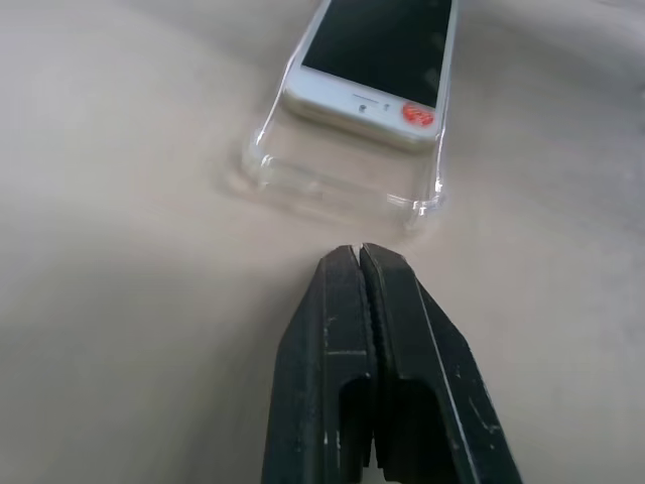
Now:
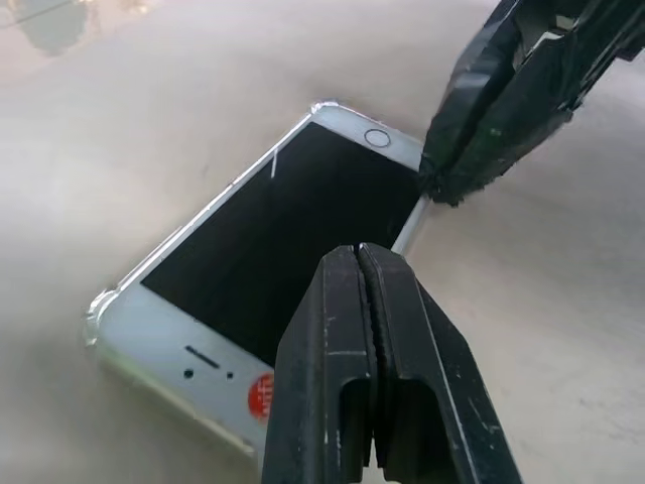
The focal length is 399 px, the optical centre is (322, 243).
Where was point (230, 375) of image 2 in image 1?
moved
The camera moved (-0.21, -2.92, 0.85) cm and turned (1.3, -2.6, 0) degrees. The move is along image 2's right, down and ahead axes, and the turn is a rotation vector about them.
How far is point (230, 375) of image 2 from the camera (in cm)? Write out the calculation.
In image 1: it moved, so can't triangulate
Depth ≈ 9.5 cm
